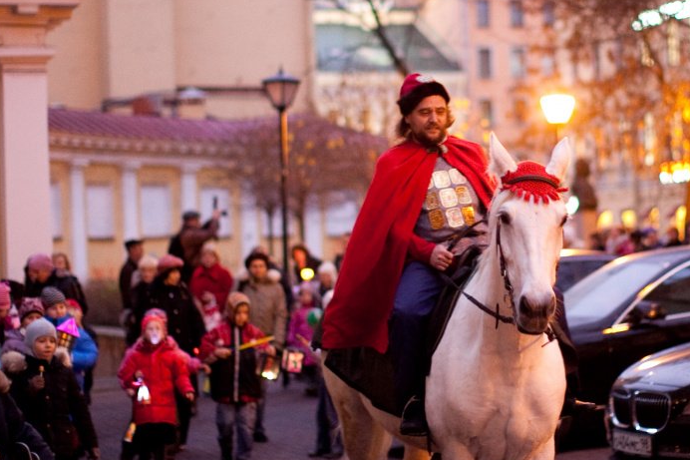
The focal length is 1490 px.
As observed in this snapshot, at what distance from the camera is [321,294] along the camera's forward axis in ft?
61.7

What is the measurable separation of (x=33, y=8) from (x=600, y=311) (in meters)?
8.67

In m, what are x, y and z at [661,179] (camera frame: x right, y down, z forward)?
(10.60, -1.71, 50.29)

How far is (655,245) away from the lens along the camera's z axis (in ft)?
78.4

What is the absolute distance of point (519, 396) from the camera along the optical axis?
7117 mm

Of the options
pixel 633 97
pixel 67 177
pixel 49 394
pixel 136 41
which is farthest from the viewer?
pixel 136 41

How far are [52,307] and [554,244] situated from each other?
6.70 meters

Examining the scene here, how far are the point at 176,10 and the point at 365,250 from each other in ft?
160

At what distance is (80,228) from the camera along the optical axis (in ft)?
138

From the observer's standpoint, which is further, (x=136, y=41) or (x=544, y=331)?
(x=136, y=41)

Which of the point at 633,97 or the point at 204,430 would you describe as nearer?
the point at 204,430

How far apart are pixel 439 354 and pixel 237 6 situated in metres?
50.1

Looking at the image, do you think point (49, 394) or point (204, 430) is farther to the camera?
point (204, 430)

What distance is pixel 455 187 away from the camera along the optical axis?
317 inches

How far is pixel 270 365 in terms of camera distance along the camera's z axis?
47.4ft

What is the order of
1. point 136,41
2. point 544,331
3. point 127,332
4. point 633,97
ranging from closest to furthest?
point 544,331, point 127,332, point 633,97, point 136,41

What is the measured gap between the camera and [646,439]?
1072 centimetres

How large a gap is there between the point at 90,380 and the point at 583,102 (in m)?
31.9

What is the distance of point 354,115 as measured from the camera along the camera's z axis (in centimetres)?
6048

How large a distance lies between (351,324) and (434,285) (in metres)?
0.62

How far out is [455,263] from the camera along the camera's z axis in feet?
25.6

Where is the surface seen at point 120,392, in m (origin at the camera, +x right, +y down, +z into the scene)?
(-3.22, 2.33, 21.37)

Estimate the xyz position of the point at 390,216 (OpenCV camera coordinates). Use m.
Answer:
(0.24, -0.07, 7.99)
